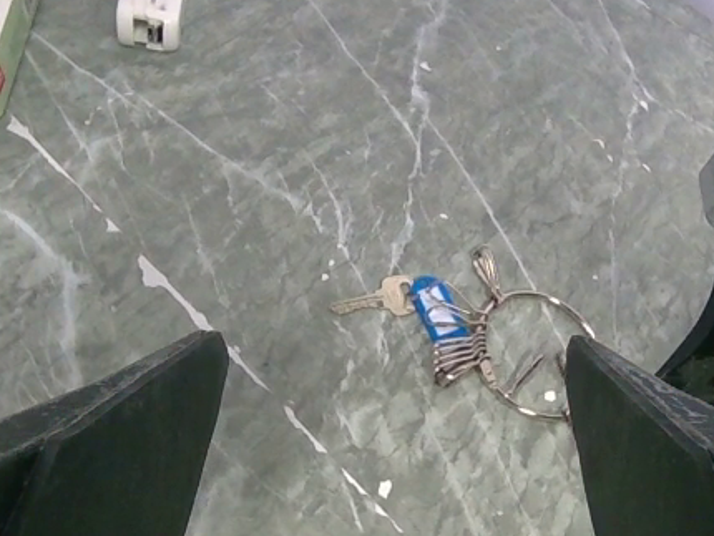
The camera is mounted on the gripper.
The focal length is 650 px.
- distance camera the spot at pixel (518,317)
- about 39 cm
- How far into the scene is the spot at pixel (95,72), counting from the camera?
- about 42 cm
- Tell me how far it is between the spot at pixel (518,317) and the spot at pixel (95,72).
- about 30 cm
